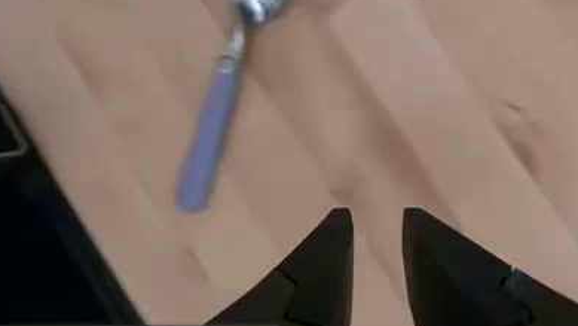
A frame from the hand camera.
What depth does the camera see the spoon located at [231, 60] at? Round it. 27 cm
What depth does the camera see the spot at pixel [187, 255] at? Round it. 30 cm
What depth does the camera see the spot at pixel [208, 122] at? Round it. 28 cm
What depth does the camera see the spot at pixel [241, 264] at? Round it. 28 cm
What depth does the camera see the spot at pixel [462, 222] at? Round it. 24 cm
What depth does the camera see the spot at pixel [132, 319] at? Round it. 31 cm
